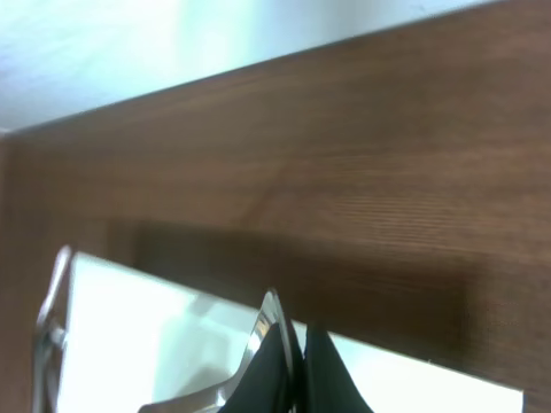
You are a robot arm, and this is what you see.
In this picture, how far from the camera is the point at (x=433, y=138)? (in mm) Somewhere near 217 mm.
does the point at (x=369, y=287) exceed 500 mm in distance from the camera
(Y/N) N
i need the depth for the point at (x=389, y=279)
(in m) Approximately 0.228 m.
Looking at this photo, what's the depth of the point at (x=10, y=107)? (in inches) 23.2 in, roughly.
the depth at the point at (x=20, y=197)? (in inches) Its depth is about 28.6 in.
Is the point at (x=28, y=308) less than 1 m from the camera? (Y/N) Y
